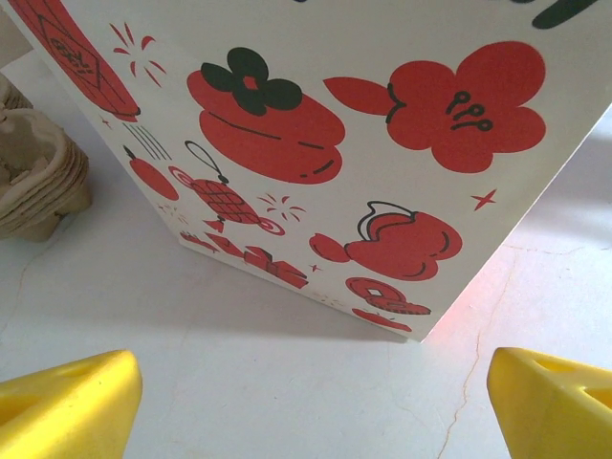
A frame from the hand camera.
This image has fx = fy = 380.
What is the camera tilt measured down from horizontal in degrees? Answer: 60 deg
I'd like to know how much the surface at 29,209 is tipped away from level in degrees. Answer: 86 deg
